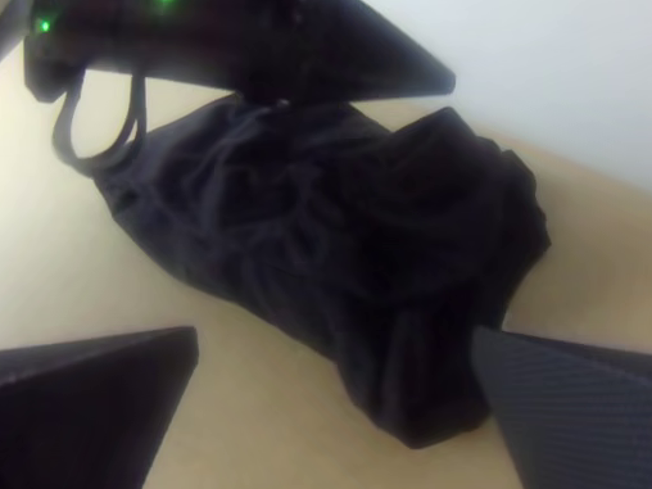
How far off is point (9, 23) from whoever took this picture? -> 15.1 cm
At what distance from the camera does point (425, 82) appear? -> 19.8 cm
What depth does the camera see point (526, 462) at? -> 7.9 cm
Is it the case that point (460, 458) lies farther from the camera than point (566, 204)? True or false? -> False
How much distance separates the camera from point (352, 148)? -> 32.4 cm
Looking at this photo, what's the depth of point (334, 71)? -> 18.6 cm
Straight-line distance, point (566, 204) to point (9, 23)? -> 42.8 cm
